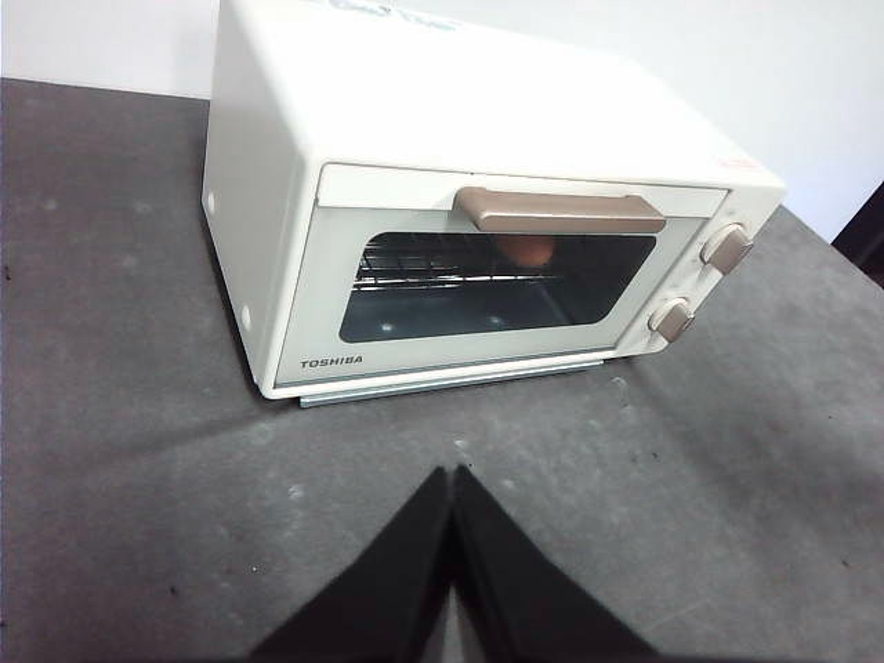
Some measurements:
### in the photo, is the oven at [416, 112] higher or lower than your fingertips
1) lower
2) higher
2

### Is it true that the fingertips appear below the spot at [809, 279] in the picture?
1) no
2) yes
2

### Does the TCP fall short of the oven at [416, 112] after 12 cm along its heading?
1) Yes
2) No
1

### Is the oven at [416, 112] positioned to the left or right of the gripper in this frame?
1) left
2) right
1

